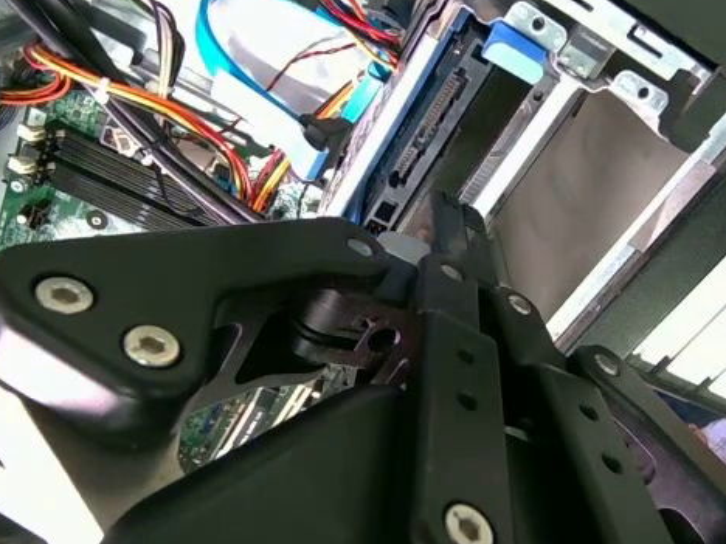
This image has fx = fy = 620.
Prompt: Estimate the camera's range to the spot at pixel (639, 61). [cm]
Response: ~14.9 cm

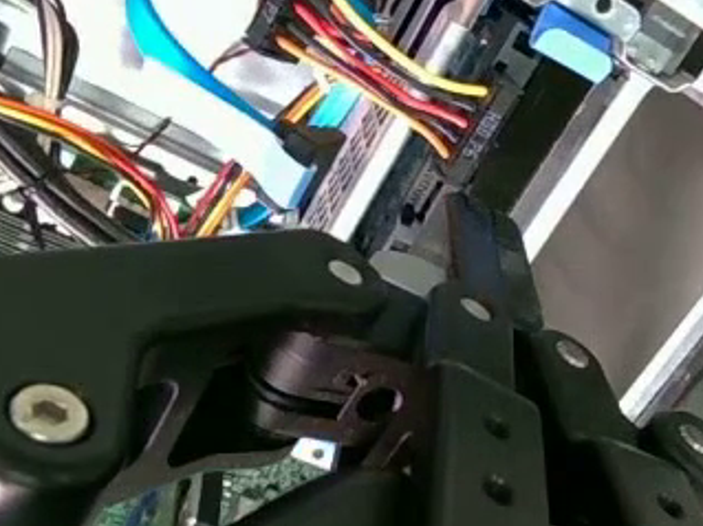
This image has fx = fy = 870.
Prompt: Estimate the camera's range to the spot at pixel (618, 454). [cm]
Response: ~9.9 cm

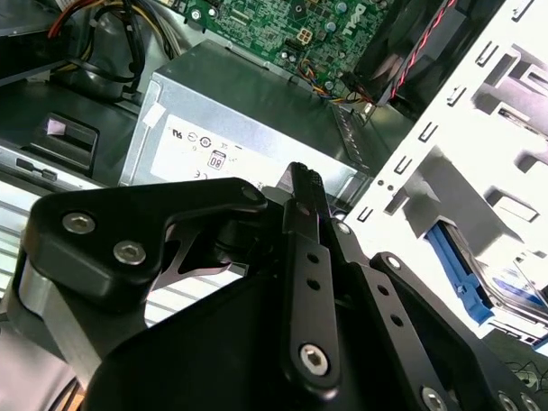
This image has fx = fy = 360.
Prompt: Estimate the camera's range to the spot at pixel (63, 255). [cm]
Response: ~6.8 cm

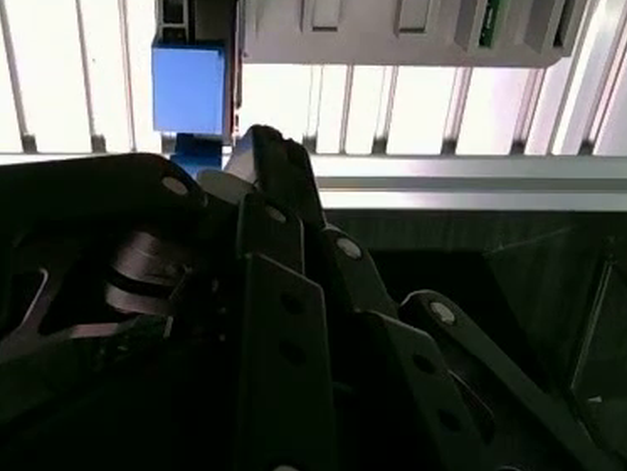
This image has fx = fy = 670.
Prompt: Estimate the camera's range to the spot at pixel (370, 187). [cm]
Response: ~40.1 cm

